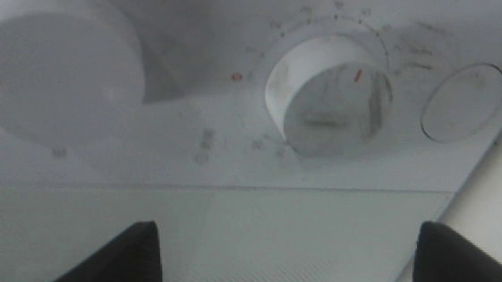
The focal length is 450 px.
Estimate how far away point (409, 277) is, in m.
0.257
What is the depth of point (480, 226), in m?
0.217
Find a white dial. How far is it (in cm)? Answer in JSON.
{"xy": [329, 96], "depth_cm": 12.8}
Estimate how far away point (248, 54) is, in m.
0.129
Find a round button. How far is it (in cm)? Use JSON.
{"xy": [465, 101], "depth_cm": 17.1}
